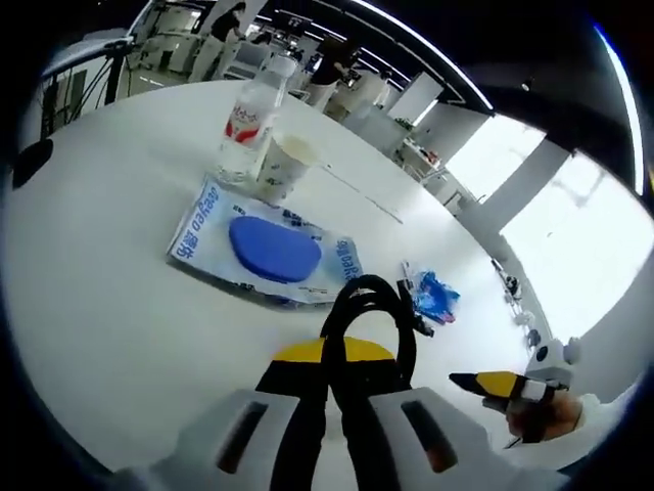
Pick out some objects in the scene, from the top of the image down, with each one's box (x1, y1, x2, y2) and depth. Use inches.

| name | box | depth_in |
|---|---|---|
| clear plastic bottle | [217, 55, 296, 185] | 8.3 |
| white paper cup | [255, 133, 318, 205] | 9.1 |
| white blue plastic package | [168, 176, 363, 305] | 7.1 |
| blue oval case | [229, 216, 322, 283] | 8.7 |
| blue crumpled wrapper | [412, 271, 460, 324] | 14.4 |

